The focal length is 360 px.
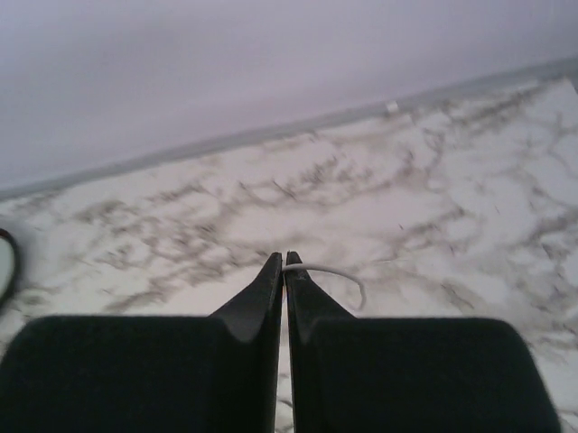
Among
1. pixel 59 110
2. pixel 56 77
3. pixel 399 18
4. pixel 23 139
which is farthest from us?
pixel 23 139

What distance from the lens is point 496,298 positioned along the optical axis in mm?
371

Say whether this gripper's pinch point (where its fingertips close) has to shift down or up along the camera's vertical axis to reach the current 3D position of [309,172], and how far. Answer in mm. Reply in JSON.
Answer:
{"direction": "up", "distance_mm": 83}

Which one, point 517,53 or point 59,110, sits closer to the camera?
point 517,53

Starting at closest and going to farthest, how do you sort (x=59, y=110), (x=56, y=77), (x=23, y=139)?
(x=56, y=77) → (x=59, y=110) → (x=23, y=139)

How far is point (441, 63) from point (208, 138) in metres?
0.379

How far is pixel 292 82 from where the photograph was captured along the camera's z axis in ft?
1.709

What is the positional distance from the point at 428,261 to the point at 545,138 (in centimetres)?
22.1

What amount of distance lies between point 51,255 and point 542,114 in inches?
29.52

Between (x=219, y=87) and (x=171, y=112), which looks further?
(x=171, y=112)

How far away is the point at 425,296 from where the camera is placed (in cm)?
39.1

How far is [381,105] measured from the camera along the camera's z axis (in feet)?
1.768

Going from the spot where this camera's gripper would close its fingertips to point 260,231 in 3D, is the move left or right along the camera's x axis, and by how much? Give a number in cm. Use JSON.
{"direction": "left", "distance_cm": 3.6}

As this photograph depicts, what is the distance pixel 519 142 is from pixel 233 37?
1.279ft

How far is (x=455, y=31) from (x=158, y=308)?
53.8 cm

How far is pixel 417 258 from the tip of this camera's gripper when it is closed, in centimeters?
30.7

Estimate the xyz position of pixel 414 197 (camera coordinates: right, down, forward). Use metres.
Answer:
(0.157, -0.027, 0.450)

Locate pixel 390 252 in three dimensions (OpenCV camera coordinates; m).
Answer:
(0.120, 0.041, 0.425)

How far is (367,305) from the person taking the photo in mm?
404

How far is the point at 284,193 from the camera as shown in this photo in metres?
0.505

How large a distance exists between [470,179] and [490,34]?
202 mm

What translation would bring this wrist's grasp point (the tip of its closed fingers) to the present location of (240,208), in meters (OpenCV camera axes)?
(-0.067, -0.032, 0.363)

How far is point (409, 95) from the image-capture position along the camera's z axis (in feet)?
1.746

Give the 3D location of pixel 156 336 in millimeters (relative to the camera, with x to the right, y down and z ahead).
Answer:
(-12, 11, 32)

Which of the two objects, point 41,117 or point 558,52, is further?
point 41,117

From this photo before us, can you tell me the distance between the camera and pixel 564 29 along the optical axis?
465mm

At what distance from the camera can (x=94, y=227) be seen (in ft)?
1.874
